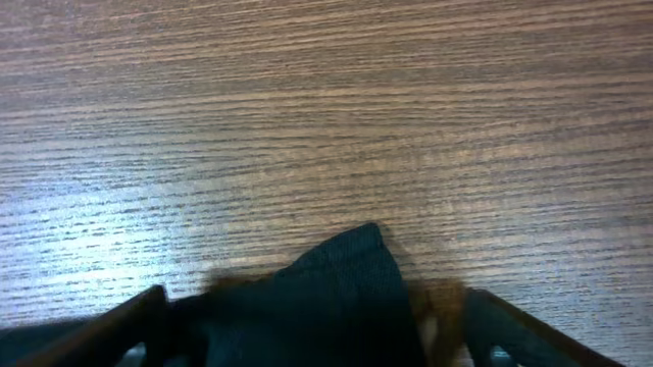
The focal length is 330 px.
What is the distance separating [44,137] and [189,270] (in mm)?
74

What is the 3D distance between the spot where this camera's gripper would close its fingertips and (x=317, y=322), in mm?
10

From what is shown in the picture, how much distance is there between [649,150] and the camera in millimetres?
101

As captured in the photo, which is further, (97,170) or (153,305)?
(97,170)

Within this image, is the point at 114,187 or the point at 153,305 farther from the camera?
the point at 114,187

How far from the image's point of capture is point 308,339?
100mm

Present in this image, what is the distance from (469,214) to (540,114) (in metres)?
0.039

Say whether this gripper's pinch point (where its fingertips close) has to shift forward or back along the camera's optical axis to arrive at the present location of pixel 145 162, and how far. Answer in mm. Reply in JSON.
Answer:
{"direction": "forward", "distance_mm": 20}

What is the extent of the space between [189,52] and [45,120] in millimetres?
59

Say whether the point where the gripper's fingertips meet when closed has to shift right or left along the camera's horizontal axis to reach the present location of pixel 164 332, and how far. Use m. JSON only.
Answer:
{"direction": "left", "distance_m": 0.044}

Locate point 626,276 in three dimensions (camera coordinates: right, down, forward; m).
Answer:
(0.090, 0.028, 0.097)

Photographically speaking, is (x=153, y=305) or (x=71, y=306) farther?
(x=71, y=306)

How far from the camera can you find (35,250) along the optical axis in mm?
114

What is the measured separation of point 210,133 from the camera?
0.114m

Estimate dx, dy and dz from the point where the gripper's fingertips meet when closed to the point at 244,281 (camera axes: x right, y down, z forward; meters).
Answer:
(-0.025, -0.003, 0.012)

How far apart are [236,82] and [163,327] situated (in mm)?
80

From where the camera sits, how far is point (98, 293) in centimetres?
11.0

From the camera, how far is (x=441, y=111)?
0.108 m

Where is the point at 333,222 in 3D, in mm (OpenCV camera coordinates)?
(3, 13, 106)

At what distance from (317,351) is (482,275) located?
5.5 cm

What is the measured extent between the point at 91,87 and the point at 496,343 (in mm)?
152

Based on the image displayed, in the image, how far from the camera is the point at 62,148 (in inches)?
4.64

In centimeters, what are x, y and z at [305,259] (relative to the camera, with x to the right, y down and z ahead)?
(-0.6, 2.4, 10.5)

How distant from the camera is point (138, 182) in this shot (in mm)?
114

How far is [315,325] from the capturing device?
10.1cm
